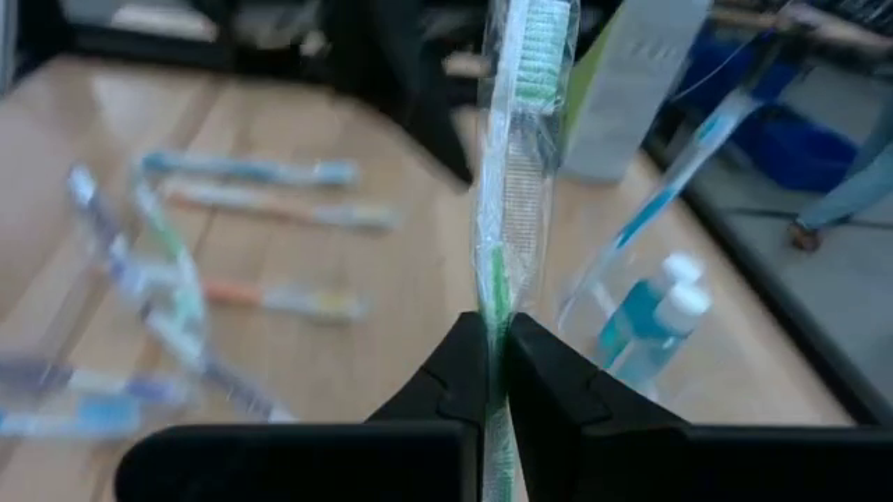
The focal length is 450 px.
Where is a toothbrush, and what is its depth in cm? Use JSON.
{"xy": [329, 173], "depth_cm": 42.9}
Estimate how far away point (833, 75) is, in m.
3.983
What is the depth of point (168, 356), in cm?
27.4
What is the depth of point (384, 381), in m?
0.290
